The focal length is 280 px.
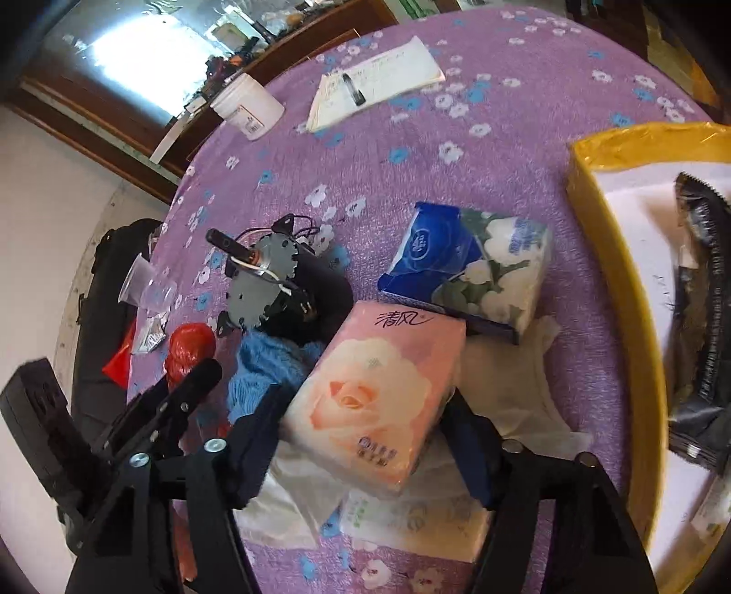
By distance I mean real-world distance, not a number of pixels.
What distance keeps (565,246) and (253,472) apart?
0.552 feet

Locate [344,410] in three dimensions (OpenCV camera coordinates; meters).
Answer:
(-0.006, 0.033, 0.094)

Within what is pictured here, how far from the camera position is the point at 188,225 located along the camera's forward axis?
1.355 feet

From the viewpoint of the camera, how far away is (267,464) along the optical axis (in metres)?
0.084

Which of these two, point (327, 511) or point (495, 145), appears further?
point (495, 145)

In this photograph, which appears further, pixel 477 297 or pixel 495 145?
pixel 495 145

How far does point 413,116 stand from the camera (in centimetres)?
20.6

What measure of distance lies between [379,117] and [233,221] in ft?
0.685

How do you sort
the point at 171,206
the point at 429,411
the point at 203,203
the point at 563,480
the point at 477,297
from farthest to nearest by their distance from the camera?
the point at 171,206 → the point at 203,203 → the point at 477,297 → the point at 429,411 → the point at 563,480

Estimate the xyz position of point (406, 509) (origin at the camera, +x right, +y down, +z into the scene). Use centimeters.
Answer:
(1.9, 8.0, 9.5)

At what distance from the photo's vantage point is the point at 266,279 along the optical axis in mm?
133

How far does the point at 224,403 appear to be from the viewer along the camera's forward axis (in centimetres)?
20.7

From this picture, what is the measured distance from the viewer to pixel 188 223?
0.418 m

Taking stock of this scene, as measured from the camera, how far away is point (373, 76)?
0.269 m

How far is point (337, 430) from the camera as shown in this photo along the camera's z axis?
0.090 metres

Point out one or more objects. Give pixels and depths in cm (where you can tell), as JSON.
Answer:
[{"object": "pink tissue pack", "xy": [378, 392], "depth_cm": 9.6}, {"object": "yellow tray", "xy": [640, 365]}]

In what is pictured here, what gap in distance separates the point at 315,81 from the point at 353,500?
1.821 feet

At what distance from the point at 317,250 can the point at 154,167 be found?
5.630 feet
